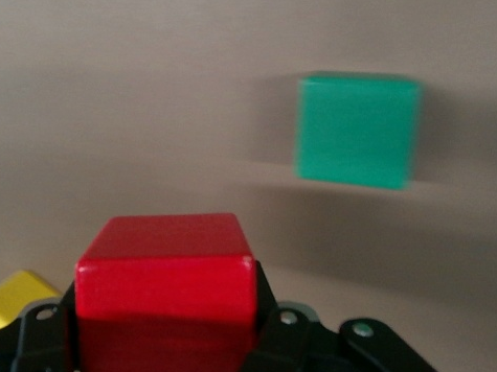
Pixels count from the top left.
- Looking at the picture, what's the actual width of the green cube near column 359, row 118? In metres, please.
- About 0.049 m
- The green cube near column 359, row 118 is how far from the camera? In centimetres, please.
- About 17.7 cm
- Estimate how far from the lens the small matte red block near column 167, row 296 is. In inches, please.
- About 4.5 in
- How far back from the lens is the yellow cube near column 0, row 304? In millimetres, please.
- About 297 mm
